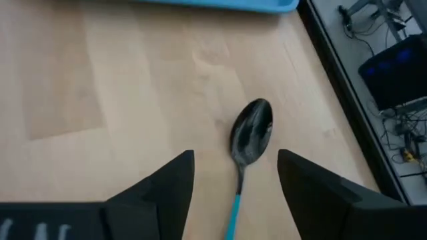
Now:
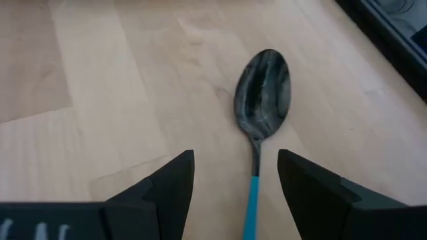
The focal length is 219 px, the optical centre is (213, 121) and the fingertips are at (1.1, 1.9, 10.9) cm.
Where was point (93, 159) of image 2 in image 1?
[121, 172]
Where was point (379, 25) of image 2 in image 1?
[341, 77]
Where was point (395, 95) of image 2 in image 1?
[341, 136]
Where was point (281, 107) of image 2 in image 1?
[262, 144]
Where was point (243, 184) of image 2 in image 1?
[227, 202]
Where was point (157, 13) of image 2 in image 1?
[174, 43]
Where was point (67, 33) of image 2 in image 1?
[99, 56]
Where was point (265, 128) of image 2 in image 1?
[249, 157]
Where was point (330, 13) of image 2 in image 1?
[309, 61]
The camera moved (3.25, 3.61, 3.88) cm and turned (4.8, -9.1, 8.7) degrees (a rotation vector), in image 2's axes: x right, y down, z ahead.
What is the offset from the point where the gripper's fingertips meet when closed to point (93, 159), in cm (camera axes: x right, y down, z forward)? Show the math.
Same point in image 1: (121, 172)
Lens distortion: small
Without the rotation = (121, 172) rotated by (-4.8, 9.1, -8.7) degrees = (168, 199)
Disparity in x = 168 - 93 = 75 px
Pixels from centre = 168 - 213 = -45 px
Depth = (focal length * move right - pixels from centre * move ahead) / disparity = (219 * 3.25 - (-45) * 3.88) / 75 = (711.75 - (-174.6)) / 75 = 886.35 / 75 = 11.8 cm
Right of the camera = (x - centre x) * depth / focal length = (93 - 213) * 11.8 / 219 = -6.5 cm
Down from the camera = (y - centre y) * depth / focal length = (159 - 121) * 11.8 / 219 = 2.0 cm
Offset = (right, down, depth) - fingertips = (-6.5, 2.0, 11.8) - (1.1, 1.9, 10.9) = (-7.6, 0.1, 0.9) cm
Between the fingers? no
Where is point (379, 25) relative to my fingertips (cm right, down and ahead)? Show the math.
Same point in image 1: (341, 77)
Lens distortion: small
Without the rotation = (341, 77) rotated by (-4.8, 9.1, -8.7) degrees = (382, 69)
Disparity in y = 69 - 25 = 44 px
Pixels from centre = 69 - 121 = -52 px
Depth = (focal length * move down - pixels from centre * move ahead) / disparity = (219 * 3.61 - (-52) * 3.88) / 44 = (790.59 - (-201.76)) / 44 = 992.35 / 44 = 22.6 cm
Right of the camera: about 17.4 cm
Down from the camera: about -10.0 cm
Offset = (right, down, depth) - fingertips = (17.4, -10.0, 22.6) - (1.1, 1.9, 10.9) = (16.3, -11.9, 11.7) cm
Between the fingers? no
